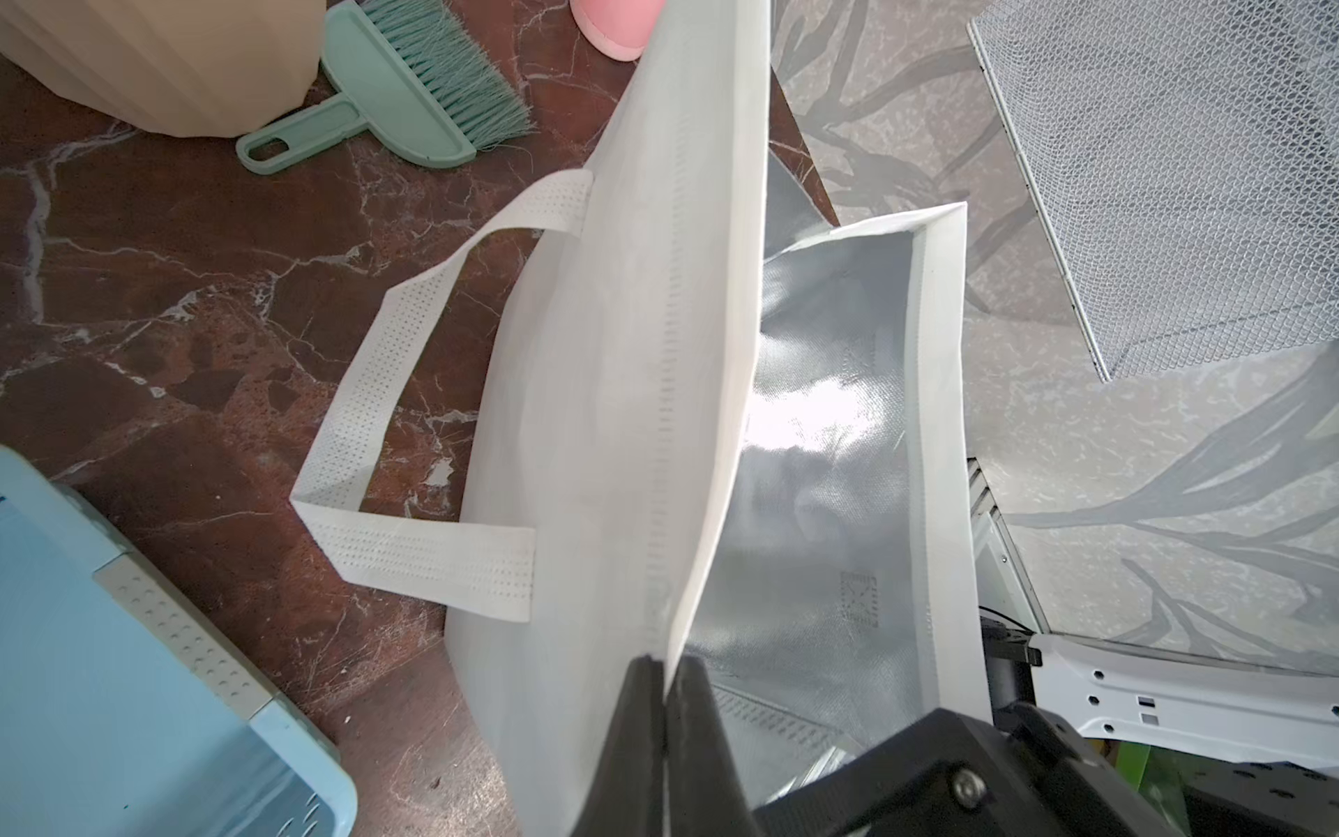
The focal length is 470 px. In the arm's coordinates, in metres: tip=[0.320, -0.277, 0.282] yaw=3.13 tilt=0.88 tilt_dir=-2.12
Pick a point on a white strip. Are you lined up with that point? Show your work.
White strip: at (392, 565)
Where the gripper would land if lowered straight down: (624, 662)
Gap right in the image ≈ -0.046 m
Gap up in the image ≈ 0.019 m
Image right, in the arm's axes = (cos(yaw), sin(yaw)) = (cos(3.13), sin(3.13)) = (-1.000, 0.012)
Image up, in the arm's axes = (-sin(yaw), cos(yaw)) = (-0.012, -1.000)
Move = gap right × image right + gap up × image up = -0.046 × (-1.000, 0.012) + 0.019 × (-0.012, -1.000) = (0.046, -0.020) m
Target = tip + move = (0.320, -0.277) + (0.046, -0.020) = (0.366, -0.297) m
Distance to move = √(0.046² + (-0.020)²) = 0.050 m
Lined up (within 0.02 m)? 0.050 ≥ 0.02, so no
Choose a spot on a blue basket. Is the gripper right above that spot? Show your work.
Blue basket: at (150, 739)
Where the gripper would land if lowered straight down: (624, 662)
Gap right in the image ≈ -0.136 m
Gap up in the image ≈ -0.061 m
Image right, in the arm's axes = (cos(yaw), sin(yaw)) = (cos(3.13), sin(3.13)) = (-1.000, 0.012)
Image up, in the arm's axes = (-sin(yaw), cos(yaw)) = (-0.012, -1.000)
Move = gap right × image right + gap up × image up = -0.136 × (-1.000, 0.012) + (-0.061) × (-0.012, -1.000) = (0.137, 0.059) m
Target = tip + move = (0.320, -0.277) + (0.137, 0.059) = (0.457, -0.218) m
Distance to move = √(0.137² + 0.059²) = 0.149 m
Lined up (within 0.02 m)? 0.149 ≥ 0.02, so no
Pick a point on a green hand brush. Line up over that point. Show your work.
Green hand brush: at (415, 79)
Where the gripper would land if lowered straight down: (624, 662)
Gap right in the image ≈ -0.067 m
Gap up in the image ≈ 0.342 m
Image right, in the arm's axes = (cos(yaw), sin(yaw)) = (cos(3.13), sin(3.13)) = (-1.000, 0.012)
Image up, in the arm's axes = (-sin(yaw), cos(yaw)) = (-0.012, -1.000)
Move = gap right × image right + gap up × image up = -0.067 × (-1.000, 0.012) + 0.342 × (-0.012, -1.000) = (0.063, -0.343) m
Target = tip + move = (0.320, -0.277) + (0.063, -0.343) = (0.383, -0.620) m
Distance to move = √(0.063² + (-0.343)²) = 0.349 m
Lined up already (within 0.02 m)? 0.349 ≥ 0.02, so no
